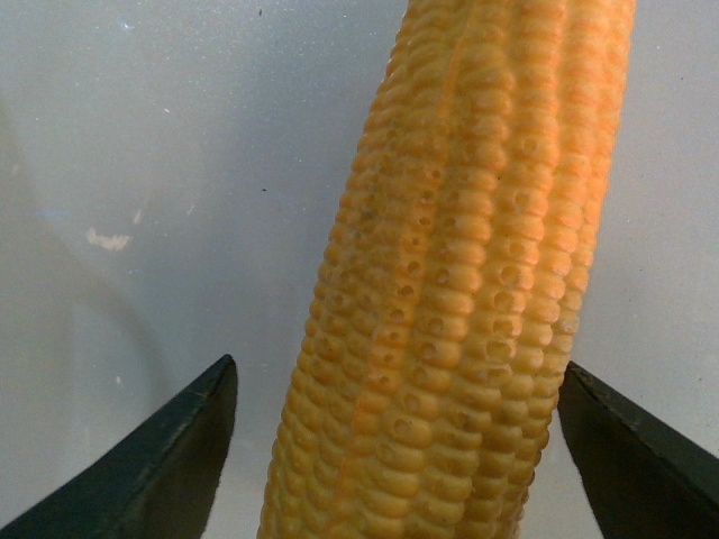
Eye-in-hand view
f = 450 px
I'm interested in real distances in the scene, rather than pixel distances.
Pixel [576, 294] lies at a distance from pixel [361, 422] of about 0.041 m.
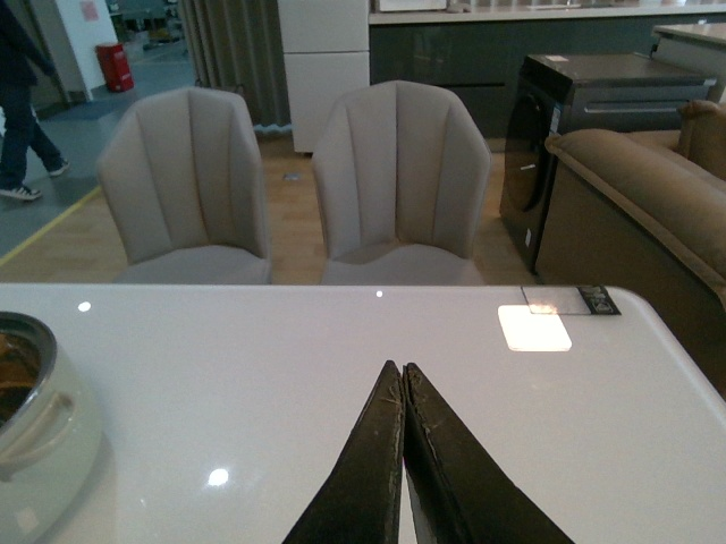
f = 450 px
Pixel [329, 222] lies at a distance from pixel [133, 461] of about 0.869 m.
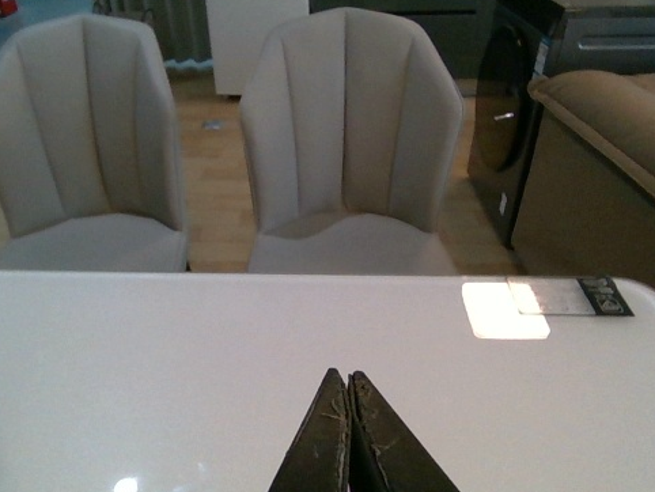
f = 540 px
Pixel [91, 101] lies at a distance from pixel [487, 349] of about 0.967 m.
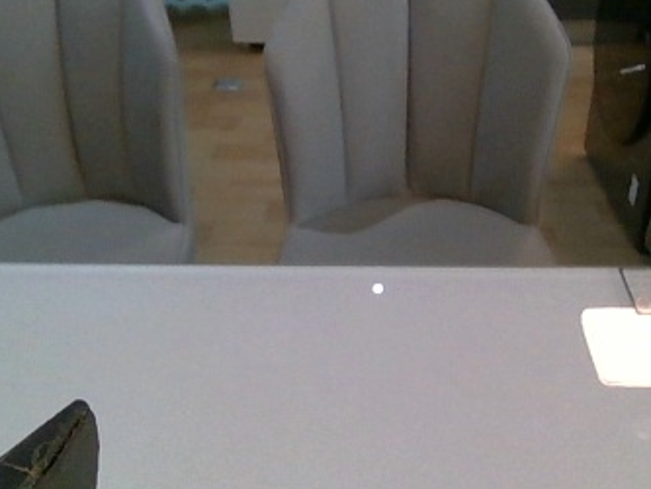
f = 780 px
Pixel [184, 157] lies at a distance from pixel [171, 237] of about 0.136 m.
